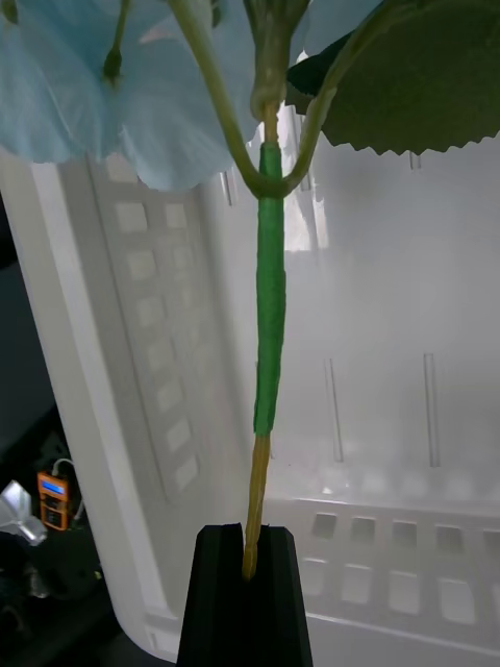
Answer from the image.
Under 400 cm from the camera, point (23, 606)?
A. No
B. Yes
B

